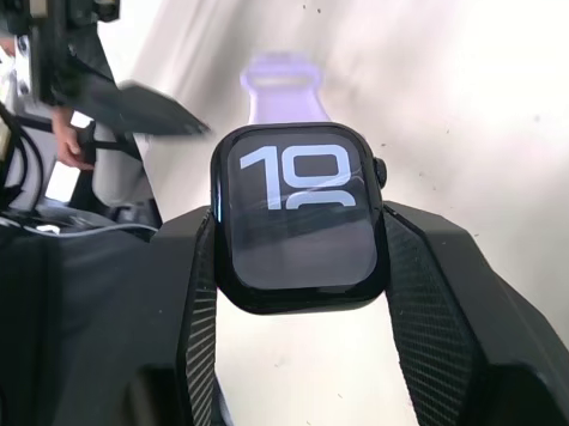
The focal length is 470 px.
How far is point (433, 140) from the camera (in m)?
0.148
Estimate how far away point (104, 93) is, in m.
0.196
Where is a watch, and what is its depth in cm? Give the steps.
Position in the image: (300, 217)
Edges: (292, 122), (305, 312)
Span in pixels = sqrt((305 - 292)^2 + (312 - 122)^2) = 190 px
True span: about 4.0 cm
Distance from the camera = focal length * true span / span in pixels = 470 * 4.0 / 190 = 9.9 cm
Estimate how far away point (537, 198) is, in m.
0.118
